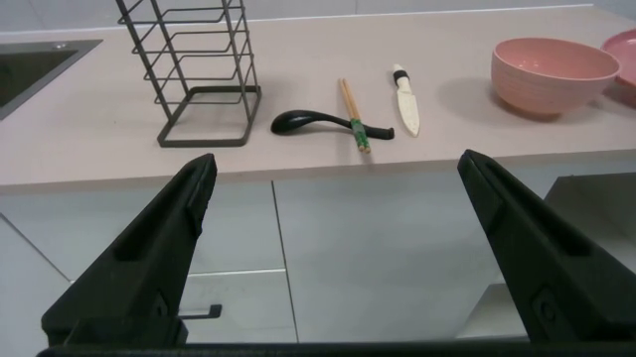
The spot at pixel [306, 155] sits 403 mm from the camera.
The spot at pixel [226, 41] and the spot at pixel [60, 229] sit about 491 mm from each other.
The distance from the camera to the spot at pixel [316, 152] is 407 mm.
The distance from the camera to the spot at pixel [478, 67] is 584 mm.
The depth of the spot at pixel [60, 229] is 466 mm.
